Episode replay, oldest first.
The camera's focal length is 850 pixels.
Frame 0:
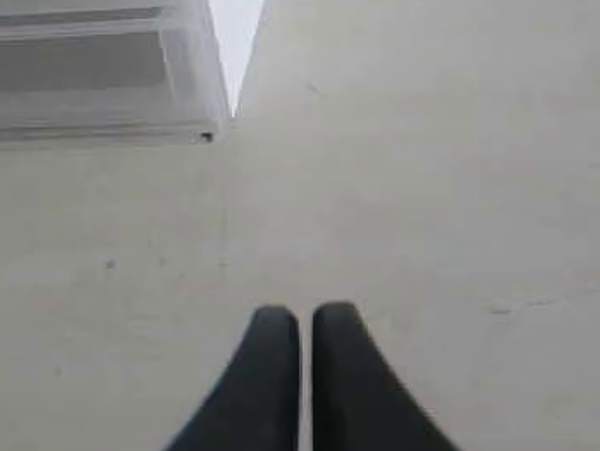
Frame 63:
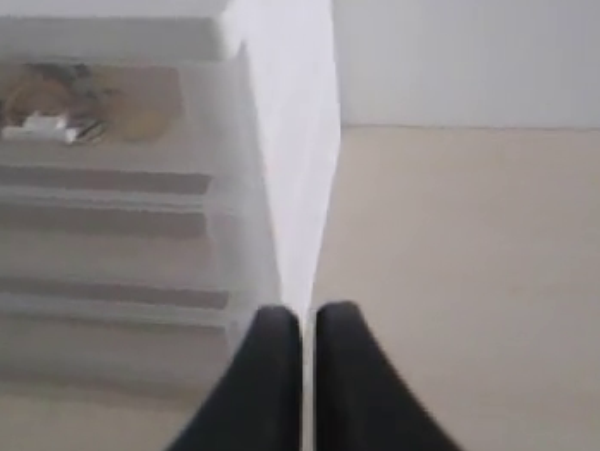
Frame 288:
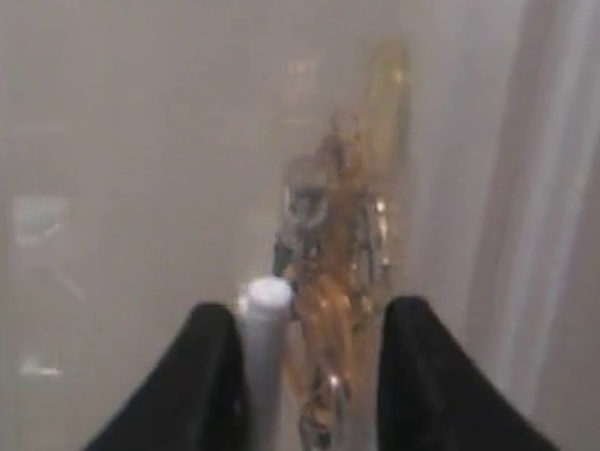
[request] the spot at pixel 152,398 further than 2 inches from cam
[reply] yes
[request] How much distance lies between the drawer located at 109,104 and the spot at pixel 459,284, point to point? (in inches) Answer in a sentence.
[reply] distance from the drawer located at 109,104 to the spot at pixel 459,284 is roughly 2.5 inches
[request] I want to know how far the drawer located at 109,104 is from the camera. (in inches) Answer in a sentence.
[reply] From the lens, the drawer located at 109,104 is about 4.6 inches away.
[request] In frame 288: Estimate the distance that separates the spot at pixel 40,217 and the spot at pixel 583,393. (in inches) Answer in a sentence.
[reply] The spot at pixel 40,217 and the spot at pixel 583,393 sit about 3.9 inches from each other.
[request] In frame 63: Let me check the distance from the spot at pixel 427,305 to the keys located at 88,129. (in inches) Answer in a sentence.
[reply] The actual distance between the spot at pixel 427,305 and the keys located at 88,129 is close to 9.2 inches.
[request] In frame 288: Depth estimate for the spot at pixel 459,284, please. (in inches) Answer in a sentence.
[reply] Measured from the camera, the spot at pixel 459,284 is 5.5 inches away.
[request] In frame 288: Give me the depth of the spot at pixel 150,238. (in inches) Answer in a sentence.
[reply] The z-distance from the camera to the spot at pixel 150,238 is 5.0 inches.
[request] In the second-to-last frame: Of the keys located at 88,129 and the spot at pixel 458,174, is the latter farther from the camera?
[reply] yes
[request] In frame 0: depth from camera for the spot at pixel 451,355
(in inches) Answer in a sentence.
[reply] The estimated depth of the spot at pixel 451,355 from the camera is 13.3 inches.
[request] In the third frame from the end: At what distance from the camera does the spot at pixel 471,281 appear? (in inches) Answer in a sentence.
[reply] By my estimate, the spot at pixel 471,281 is 14.4 inches from the camera.
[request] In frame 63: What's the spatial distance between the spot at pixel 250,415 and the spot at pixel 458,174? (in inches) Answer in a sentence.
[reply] The estimated distance from the spot at pixel 458,174 to the spot at pixel 250,415 is 20.7 inches.
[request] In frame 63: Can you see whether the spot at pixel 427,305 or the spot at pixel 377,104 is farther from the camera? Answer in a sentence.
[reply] Ranking the spot at pixel 427,305 and the spot at pixel 377,104 by depth, the farther comes out as the spot at pixel 377,104.
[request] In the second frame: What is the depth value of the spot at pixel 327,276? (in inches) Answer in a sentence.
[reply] The z-distance from the camera to the spot at pixel 327,276 is 21.0 inches.
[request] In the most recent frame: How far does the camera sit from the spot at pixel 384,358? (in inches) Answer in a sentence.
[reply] By my estimate, the spot at pixel 384,358 is 4.4 inches from the camera.
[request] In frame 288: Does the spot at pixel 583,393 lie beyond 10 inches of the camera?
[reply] no
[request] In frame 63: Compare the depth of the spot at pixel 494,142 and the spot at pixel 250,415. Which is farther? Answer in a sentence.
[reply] Between the spot at pixel 250,415 and the spot at pixel 494,142, the one that lies farther from the camera is the spot at pixel 494,142.
